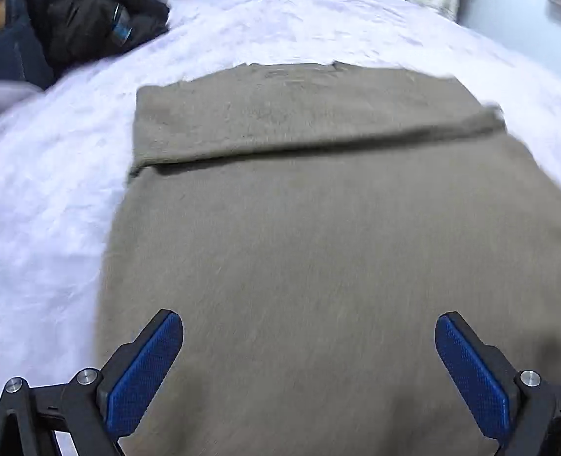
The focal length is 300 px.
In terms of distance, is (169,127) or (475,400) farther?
(169,127)

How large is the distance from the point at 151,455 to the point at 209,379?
55 millimetres

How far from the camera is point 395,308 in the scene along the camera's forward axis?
16.1 centimetres

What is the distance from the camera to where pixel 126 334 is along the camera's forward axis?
14.9cm

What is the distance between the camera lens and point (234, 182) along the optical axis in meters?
0.229

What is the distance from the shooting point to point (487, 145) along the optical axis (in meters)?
0.257

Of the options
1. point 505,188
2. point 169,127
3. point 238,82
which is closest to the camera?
point 505,188

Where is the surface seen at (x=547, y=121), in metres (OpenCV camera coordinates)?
(0.454, -0.185, 0.344)

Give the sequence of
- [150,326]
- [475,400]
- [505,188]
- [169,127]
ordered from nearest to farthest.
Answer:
[475,400] < [150,326] < [505,188] < [169,127]

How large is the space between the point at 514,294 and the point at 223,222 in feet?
0.687

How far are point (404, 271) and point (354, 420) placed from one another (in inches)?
3.72

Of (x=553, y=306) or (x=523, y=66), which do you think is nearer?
(x=553, y=306)

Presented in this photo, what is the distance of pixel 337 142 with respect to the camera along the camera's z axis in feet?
0.810

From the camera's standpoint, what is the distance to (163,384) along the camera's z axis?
13.4 centimetres

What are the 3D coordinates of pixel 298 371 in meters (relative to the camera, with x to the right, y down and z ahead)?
(0.008, 0.072, 0.141)

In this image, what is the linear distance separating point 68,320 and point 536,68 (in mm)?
1049

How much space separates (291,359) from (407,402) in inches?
2.58

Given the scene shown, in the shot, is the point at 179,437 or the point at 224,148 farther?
the point at 224,148

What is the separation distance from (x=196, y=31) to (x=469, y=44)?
690mm

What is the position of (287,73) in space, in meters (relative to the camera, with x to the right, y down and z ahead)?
(0.006, -0.214, 0.383)

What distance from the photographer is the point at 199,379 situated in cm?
13.7

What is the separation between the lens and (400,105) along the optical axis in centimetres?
29.9

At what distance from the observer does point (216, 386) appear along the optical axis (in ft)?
0.442
